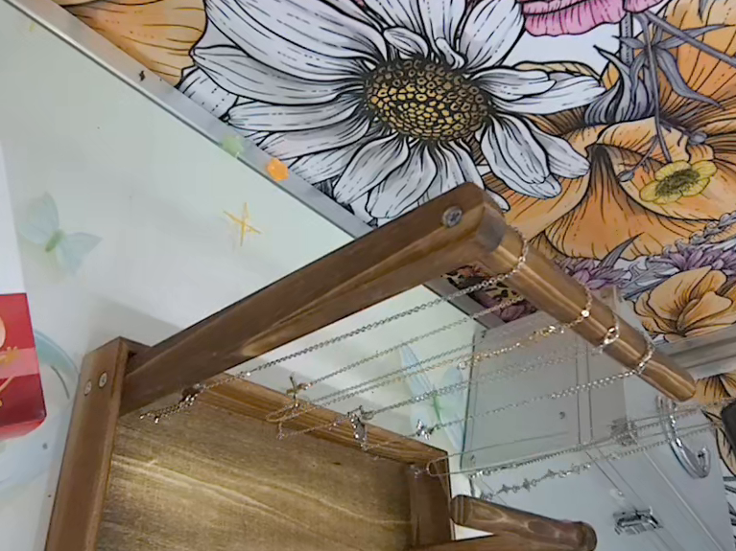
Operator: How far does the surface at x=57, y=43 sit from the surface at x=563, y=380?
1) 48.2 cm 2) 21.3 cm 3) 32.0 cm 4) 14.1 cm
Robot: 1
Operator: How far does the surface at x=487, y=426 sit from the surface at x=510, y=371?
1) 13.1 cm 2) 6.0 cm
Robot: 2
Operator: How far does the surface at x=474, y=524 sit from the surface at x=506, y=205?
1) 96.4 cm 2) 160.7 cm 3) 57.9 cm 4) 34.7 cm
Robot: 4
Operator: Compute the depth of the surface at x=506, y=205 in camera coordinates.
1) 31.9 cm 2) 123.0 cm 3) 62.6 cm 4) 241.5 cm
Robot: 3
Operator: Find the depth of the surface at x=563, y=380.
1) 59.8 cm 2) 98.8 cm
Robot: 1
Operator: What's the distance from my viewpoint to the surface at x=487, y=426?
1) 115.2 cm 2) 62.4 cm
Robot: 2
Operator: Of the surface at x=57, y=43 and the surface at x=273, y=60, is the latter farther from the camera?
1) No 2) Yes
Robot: 2
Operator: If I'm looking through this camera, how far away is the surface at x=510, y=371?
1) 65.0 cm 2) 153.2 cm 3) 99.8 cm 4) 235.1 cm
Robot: 1
